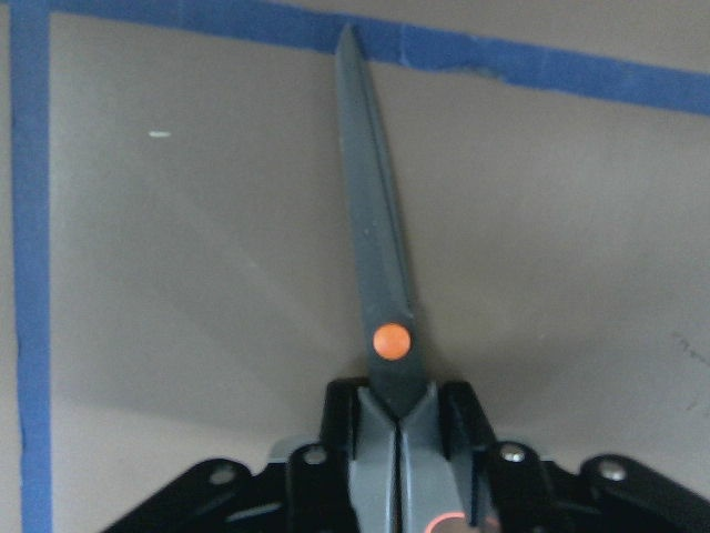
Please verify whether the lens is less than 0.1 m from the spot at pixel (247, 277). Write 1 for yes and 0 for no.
0
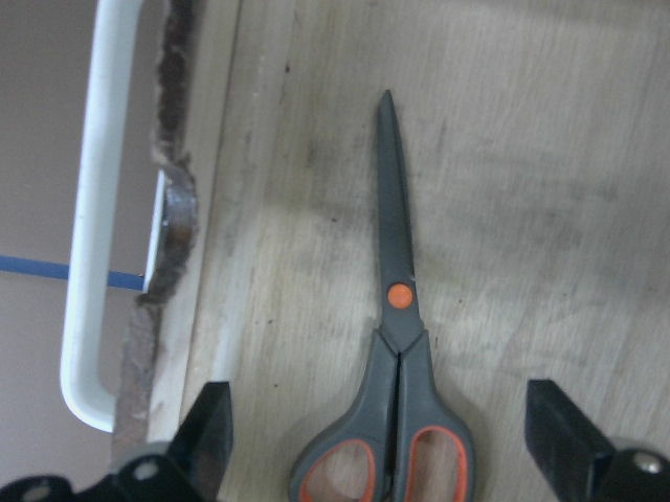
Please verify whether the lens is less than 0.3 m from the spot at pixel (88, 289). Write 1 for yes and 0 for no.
1
